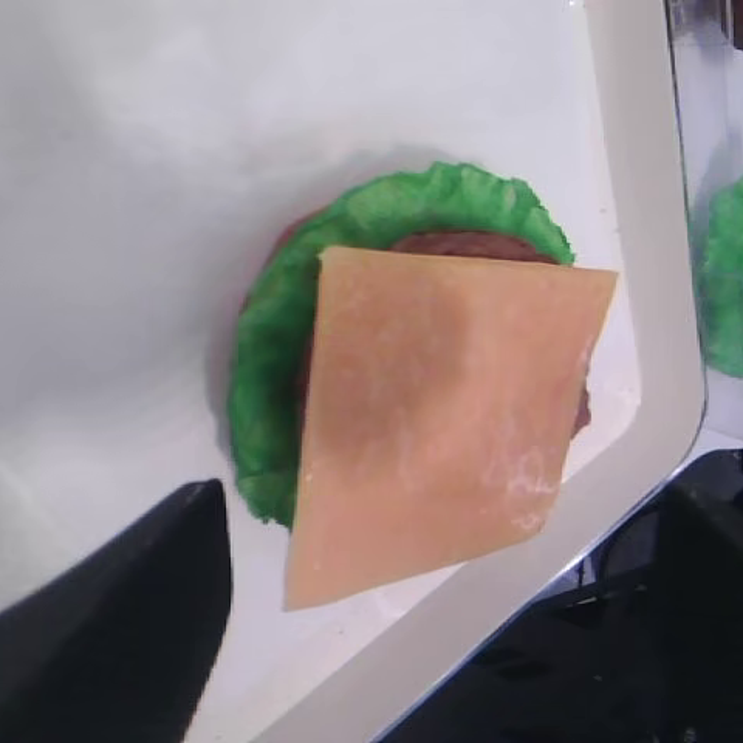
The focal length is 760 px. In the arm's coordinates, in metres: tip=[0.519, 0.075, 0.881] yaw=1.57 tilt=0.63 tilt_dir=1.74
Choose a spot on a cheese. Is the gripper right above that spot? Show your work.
Cheese: pixel (452, 359)
Going straight down, the gripper lands at: (250, 383)
Gap right in the picture ≈ 0.039 m
Gap up in the picture ≈ 0.006 m
Picture right, in the arm's axes = (cos(yaw), sin(yaw)) = (cos(1.57), sin(1.57)) = (0.001, 1.000)
Picture up, in the arm's axes = (-sin(yaw), cos(yaw)) = (-1.000, 0.001)
Move = gap right × picture right + gap up × picture up = 0.039 × (0.001, 1.000) + 0.006 × (-1.000, 0.001) = (-0.006, 0.039) m
Goal = tip + move = (0.519, 0.075) + (-0.006, 0.039) = (0.513, 0.114) m
Distance to move = √((-0.006)² + 0.039²) = 0.039 m
Lined up (within 0.02 m)? 0.039 ≥ 0.02, so no
